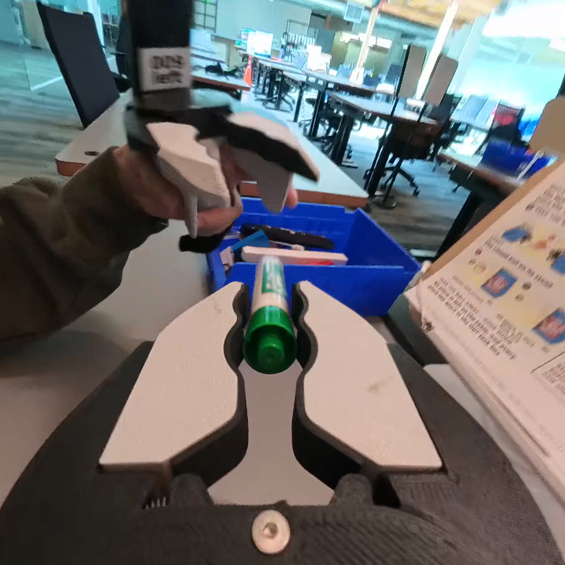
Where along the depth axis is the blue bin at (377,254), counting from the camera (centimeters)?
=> 57.6 centimeters
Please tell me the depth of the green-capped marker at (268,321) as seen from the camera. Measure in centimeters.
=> 10.7 centimeters
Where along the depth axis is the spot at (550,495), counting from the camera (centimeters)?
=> 32.9 centimeters
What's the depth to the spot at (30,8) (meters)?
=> 4.286 meters
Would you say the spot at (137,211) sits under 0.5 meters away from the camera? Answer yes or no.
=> Yes
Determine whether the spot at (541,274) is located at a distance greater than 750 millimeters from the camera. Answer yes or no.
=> No
